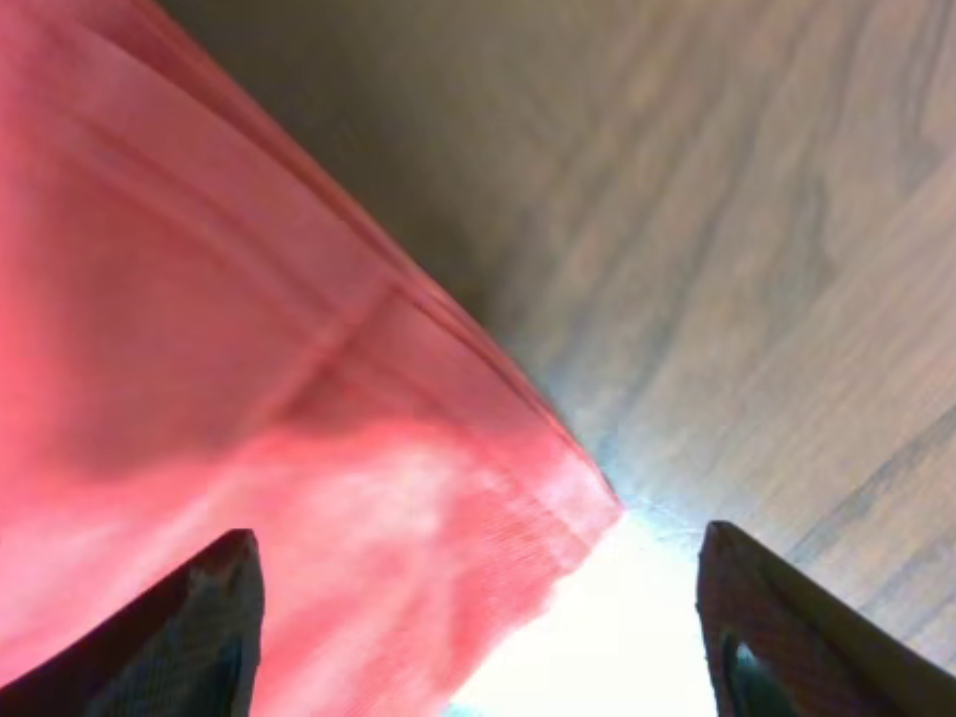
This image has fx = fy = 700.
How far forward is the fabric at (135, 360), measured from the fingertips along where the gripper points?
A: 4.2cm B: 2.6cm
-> A
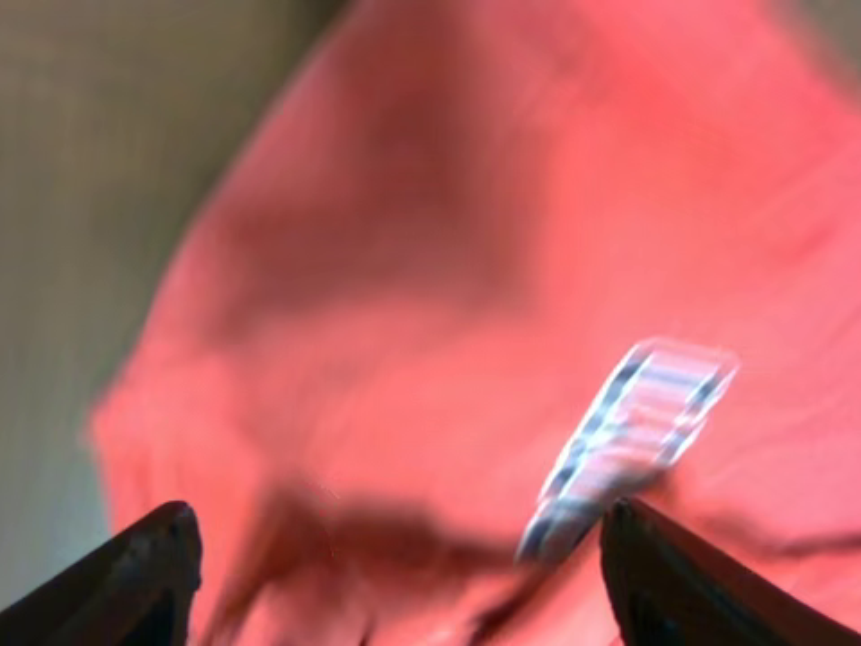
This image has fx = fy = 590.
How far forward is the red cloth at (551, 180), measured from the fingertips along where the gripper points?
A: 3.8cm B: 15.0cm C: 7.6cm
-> B
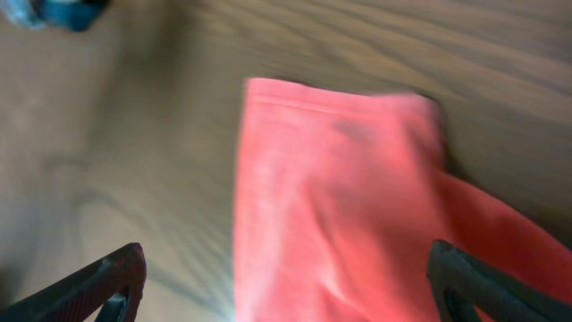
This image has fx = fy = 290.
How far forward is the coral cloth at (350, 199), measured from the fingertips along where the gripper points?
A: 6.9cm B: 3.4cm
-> A
